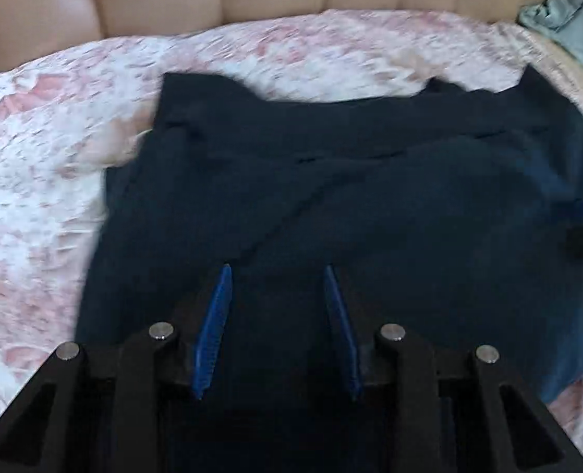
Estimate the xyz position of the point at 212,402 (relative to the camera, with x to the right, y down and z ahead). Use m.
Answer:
(-0.027, 0.059, 0.100)

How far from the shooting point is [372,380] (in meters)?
0.067

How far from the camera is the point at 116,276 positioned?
116mm

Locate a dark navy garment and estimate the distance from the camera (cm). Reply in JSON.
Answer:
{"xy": [404, 206], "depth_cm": 14.3}

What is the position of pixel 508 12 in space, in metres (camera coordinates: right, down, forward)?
(0.433, -0.413, 0.401)

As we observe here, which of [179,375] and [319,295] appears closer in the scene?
[179,375]

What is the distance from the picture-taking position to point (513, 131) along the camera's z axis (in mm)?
178

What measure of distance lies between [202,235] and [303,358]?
0.208 ft

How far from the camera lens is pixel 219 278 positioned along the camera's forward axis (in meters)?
0.104

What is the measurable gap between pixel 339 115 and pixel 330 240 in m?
0.086

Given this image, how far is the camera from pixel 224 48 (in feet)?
0.751

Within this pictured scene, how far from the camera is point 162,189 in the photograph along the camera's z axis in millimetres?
138

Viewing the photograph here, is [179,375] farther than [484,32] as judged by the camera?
No

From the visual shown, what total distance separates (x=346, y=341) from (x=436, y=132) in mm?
150

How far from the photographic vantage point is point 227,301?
0.110 meters

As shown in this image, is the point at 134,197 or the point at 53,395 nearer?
the point at 53,395

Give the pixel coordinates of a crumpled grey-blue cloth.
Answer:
[571, 7]

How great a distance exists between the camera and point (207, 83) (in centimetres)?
17.9

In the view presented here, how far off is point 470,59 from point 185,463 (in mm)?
390
